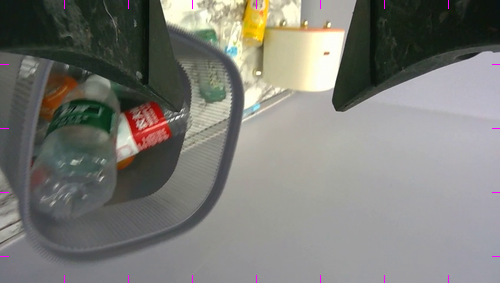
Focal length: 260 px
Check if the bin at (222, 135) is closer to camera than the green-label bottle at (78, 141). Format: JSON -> {"estimate": false}
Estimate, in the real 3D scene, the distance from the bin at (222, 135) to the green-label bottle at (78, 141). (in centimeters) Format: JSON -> {"estimate_cm": 19.8}
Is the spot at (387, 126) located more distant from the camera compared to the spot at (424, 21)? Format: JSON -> {"estimate": true}
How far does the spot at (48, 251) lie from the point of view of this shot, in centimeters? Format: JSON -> {"estimate_cm": 20.8}
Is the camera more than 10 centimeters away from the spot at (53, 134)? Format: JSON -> {"estimate": true}
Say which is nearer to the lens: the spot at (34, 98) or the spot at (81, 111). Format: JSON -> {"estimate": "spot at (34, 98)"}
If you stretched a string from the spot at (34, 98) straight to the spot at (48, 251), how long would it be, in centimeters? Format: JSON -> {"estimate_cm": 12.6}
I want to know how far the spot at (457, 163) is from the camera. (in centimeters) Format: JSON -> {"estimate_cm": 61.4}
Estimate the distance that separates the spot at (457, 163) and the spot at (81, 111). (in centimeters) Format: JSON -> {"estimate_cm": 77.0}
